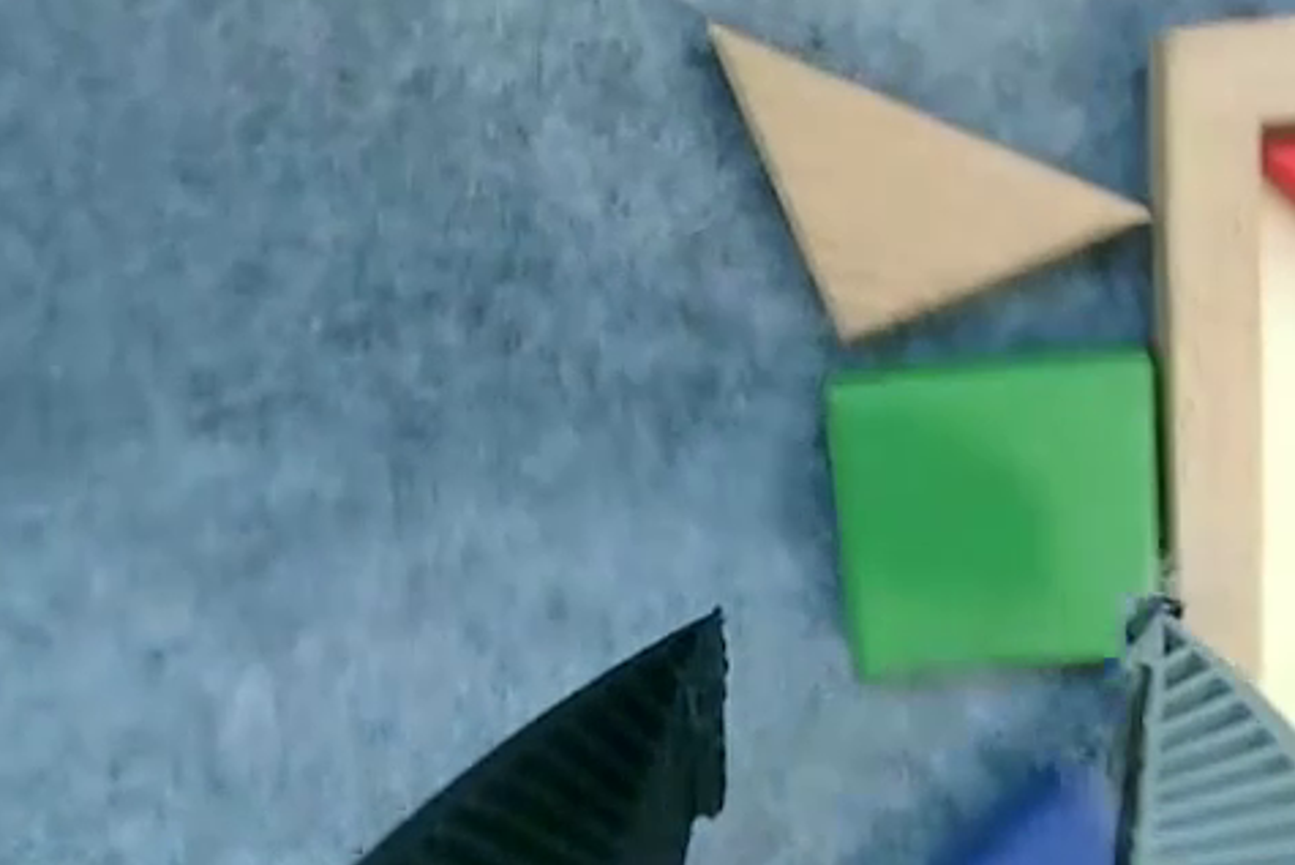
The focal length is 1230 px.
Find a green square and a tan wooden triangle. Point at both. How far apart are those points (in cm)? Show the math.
Green square: pixel (996, 506), depth ≈ 13.6 cm
Tan wooden triangle: pixel (895, 203), depth ≈ 12.5 cm
Difference in the image plane ≈ 3.4 cm
Depth difference = 13.6 − 12.5 = 1.1 cm
Distance = √(difference in the image plane² + depth difference²) = √(3.4² + 1.1²) = 3.6 cm
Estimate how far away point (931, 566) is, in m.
0.14
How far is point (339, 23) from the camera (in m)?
0.13
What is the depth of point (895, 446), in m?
0.14
